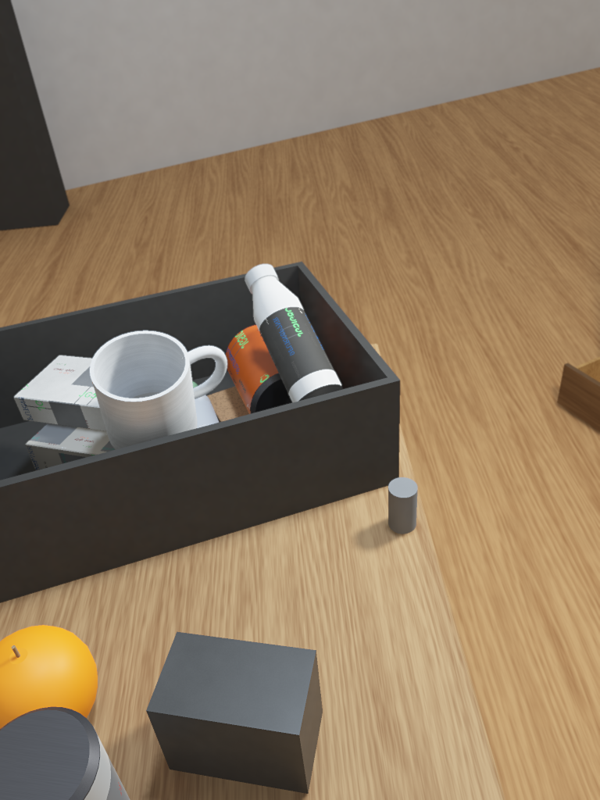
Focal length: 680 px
Estimate, in the real 3D scene, the distance from the cylinder at (402, 505) to the block at (239, 711). Use inches. Number only. 9.2
please estimate depth for the cylinder at (402, 505)
Use inches. Number only. 22.8
the depth at the bottle at (290, 337) (inches)? Number only. 23.8
Need depth of the mug at (149, 376) from the camera. Use inches. Number only. 23.9
